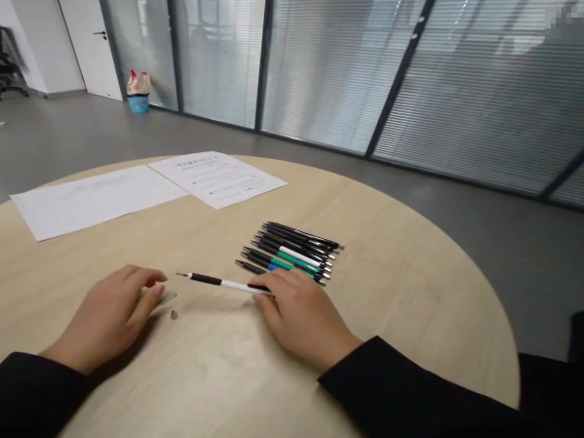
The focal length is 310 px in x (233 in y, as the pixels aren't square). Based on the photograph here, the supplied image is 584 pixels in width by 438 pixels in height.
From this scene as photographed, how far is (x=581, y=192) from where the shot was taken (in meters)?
2.42

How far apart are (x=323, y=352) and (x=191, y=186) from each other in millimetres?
493

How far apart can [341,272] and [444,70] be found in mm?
4410

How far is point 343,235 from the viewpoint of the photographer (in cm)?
58.4

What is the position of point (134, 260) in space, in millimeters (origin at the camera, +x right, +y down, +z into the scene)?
(-241, 84, 451)

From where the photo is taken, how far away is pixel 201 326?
387 mm

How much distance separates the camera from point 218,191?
65.6 cm

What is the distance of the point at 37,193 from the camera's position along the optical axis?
0.56 m

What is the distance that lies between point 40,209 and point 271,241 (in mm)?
442

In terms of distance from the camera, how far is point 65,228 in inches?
18.94

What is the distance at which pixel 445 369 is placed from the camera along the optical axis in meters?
0.40

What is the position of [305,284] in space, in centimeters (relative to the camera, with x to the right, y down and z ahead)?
(1.2, 9.6, 37.1)

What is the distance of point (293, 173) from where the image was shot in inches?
31.35

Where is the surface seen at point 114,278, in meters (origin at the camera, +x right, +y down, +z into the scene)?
(-0.203, 0.091, 0.336)

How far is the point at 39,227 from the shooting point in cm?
47.3
